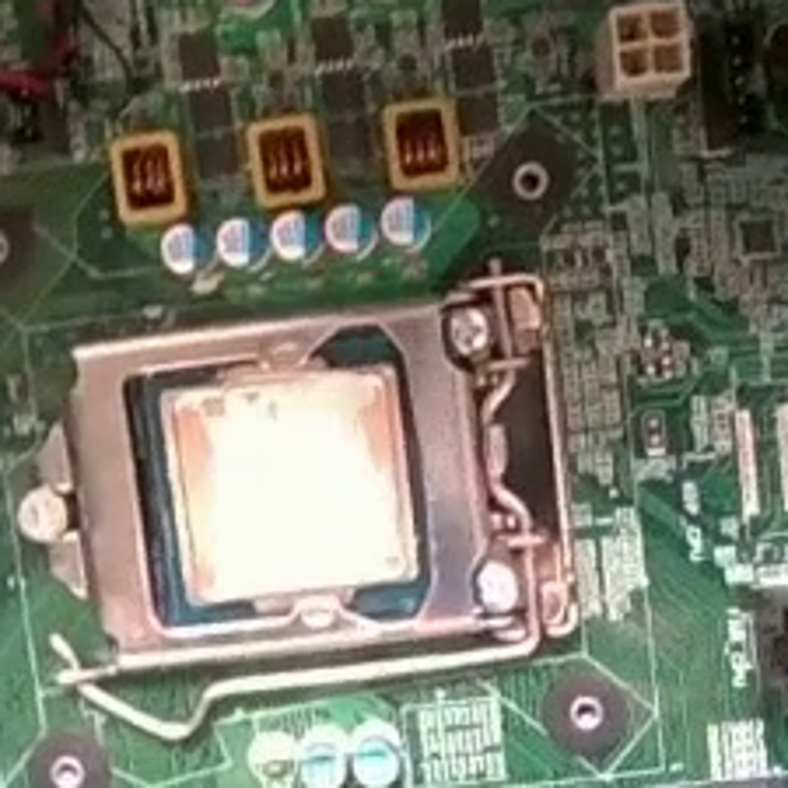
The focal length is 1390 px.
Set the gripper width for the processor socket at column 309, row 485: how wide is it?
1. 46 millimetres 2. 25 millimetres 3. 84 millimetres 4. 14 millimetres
1.
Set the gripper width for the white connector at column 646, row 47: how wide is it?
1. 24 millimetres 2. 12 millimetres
2.
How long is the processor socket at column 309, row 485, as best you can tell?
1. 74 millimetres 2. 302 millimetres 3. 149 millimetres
1.
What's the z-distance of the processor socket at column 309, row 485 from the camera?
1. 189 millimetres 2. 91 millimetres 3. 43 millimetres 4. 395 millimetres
1.
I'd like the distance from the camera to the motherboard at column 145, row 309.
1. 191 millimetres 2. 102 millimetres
1.
